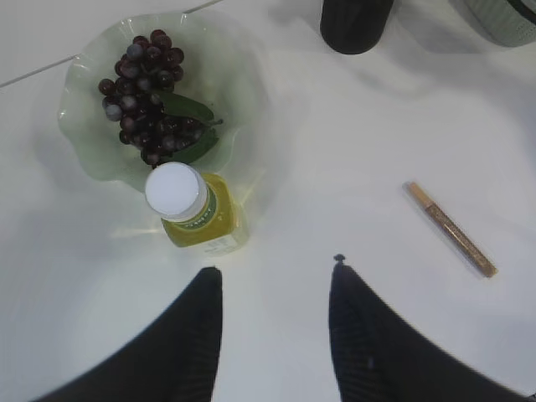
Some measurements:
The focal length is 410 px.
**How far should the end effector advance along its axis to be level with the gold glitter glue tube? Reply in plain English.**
The approach depth from the fingertips to the gold glitter glue tube is about 304 millimetres.

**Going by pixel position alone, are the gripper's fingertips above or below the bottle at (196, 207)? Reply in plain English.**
In the picture, the gripper's fingertips are below the bottle at (196, 207).

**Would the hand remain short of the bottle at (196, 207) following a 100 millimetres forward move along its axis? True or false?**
True.

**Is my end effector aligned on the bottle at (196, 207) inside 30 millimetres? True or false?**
False.

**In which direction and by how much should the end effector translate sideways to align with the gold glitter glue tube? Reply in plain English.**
The left/right gap between the gripper fingers and the gold glitter glue tube measures 209 millimetres right.

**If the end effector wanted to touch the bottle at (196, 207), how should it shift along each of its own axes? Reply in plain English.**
Measured from the fingertips in the gripper frame, the bottle at (196, 207) lies 54 millimetres left, 45 millimetres down and 165 millimetres forward.

